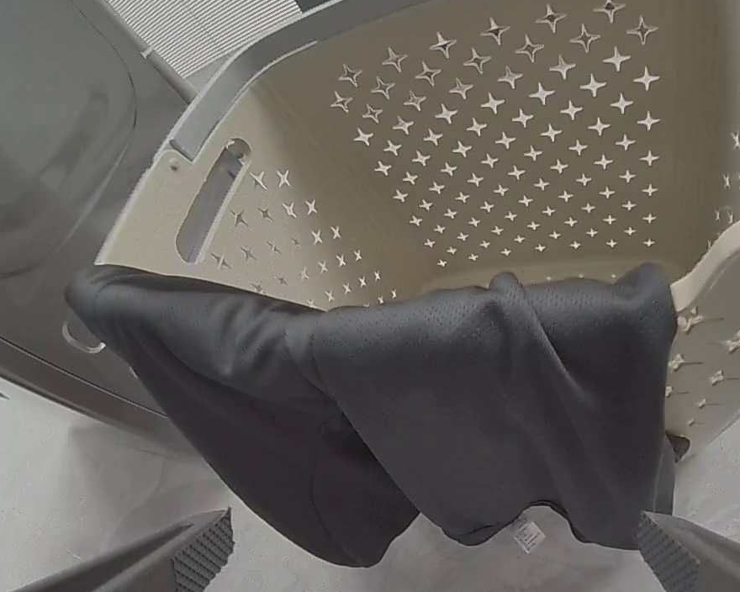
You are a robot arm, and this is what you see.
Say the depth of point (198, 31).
32.7 inches
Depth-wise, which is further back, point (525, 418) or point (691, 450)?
point (691, 450)
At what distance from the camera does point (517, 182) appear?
15.3 inches
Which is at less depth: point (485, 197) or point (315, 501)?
point (315, 501)
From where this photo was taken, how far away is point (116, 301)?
7.5 inches
